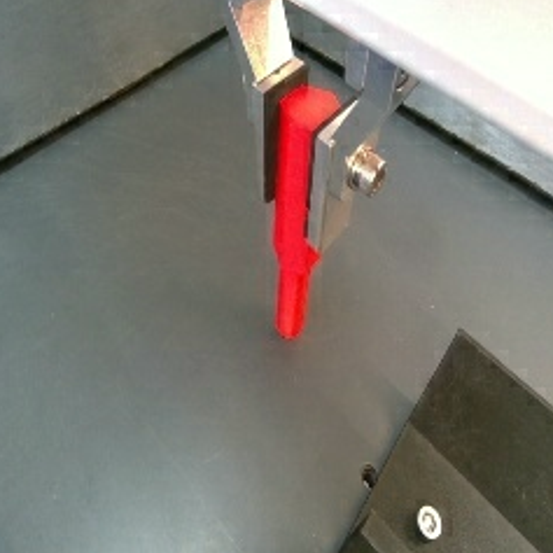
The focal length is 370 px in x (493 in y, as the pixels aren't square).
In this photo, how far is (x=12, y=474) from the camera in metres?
0.159

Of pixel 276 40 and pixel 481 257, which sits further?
pixel 481 257

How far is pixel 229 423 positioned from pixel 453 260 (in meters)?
0.157

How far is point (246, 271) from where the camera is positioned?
217 mm

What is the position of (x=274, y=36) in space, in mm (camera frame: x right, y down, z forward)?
(-1, -65, 131)

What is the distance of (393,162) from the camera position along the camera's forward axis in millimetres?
271

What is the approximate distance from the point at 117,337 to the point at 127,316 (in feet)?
0.034

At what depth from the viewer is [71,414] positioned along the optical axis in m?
0.173

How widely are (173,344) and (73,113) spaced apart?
0.172 metres

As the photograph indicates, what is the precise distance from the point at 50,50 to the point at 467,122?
308mm

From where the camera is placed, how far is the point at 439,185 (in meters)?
0.261

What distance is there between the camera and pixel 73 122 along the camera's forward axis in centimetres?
27.4

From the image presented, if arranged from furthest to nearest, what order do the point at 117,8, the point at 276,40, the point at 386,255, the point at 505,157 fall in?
the point at 117,8
the point at 505,157
the point at 386,255
the point at 276,40

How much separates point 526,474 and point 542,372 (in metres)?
0.064

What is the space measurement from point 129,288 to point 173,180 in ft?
0.231

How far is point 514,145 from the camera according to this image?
25.8 cm

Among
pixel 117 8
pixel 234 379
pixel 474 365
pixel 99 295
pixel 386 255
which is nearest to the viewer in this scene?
pixel 474 365

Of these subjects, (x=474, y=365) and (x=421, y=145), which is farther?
(x=421, y=145)

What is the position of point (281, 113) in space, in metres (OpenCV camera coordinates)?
(0.002, -0.045, 0.135)

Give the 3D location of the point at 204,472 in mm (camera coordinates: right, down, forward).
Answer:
(-32, 66, 163)

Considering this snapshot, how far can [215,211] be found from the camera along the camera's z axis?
0.239 meters

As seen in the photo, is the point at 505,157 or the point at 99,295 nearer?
the point at 99,295

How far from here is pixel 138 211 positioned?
236 mm
